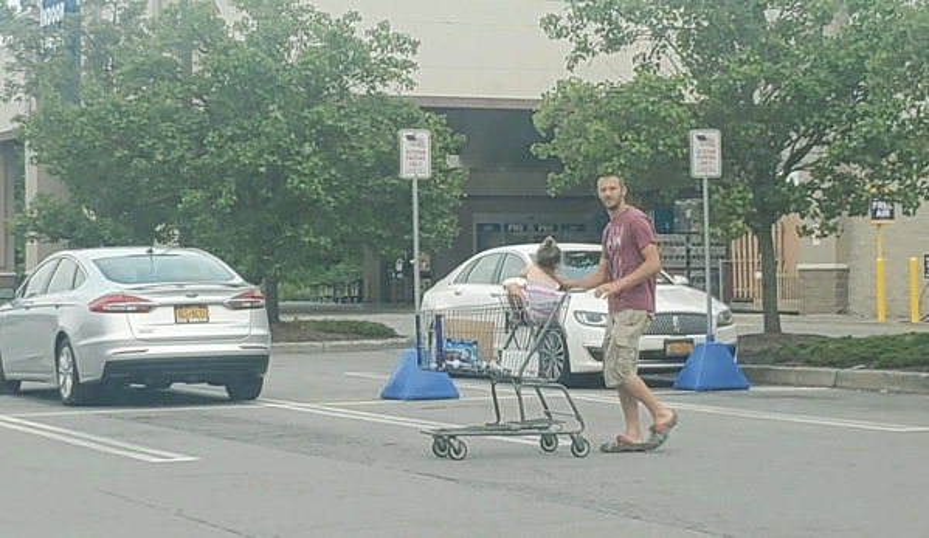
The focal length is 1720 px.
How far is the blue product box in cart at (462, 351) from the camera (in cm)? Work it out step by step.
Opposite edges: (444, 360), (481, 360)
Real size ≈ 23.8 cm
Apparent size = 481 − 444 = 37 px
Depth = focal length × real size / apparent size = 1720 × 23.8 / 37 = 1106.4 cm
